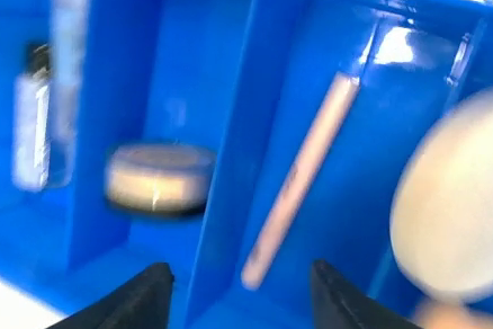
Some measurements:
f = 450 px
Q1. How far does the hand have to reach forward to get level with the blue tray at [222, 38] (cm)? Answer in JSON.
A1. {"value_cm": 14.8}

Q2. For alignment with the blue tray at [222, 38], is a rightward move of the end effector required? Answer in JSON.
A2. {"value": false}

